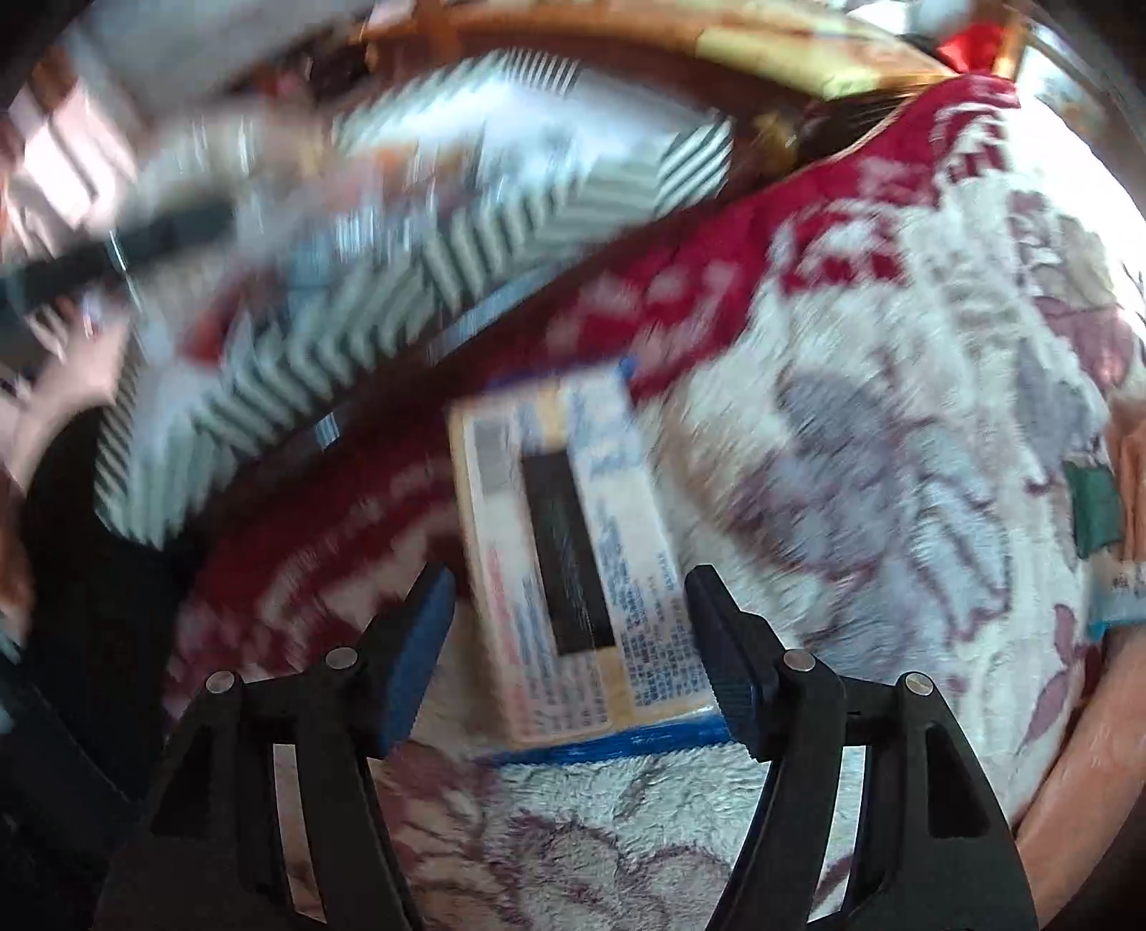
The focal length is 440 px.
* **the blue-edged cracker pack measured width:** 5.3 centimetres
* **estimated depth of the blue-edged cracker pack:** 11.3 centimetres
